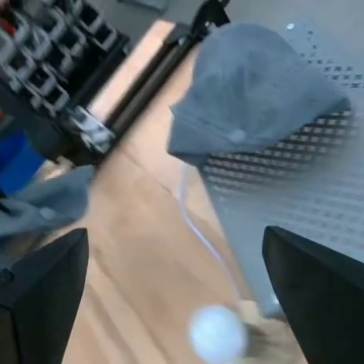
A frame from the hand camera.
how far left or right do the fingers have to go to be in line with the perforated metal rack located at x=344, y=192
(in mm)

About 184 mm to the right, I think.

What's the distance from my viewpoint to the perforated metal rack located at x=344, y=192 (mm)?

Maybe 313 mm.

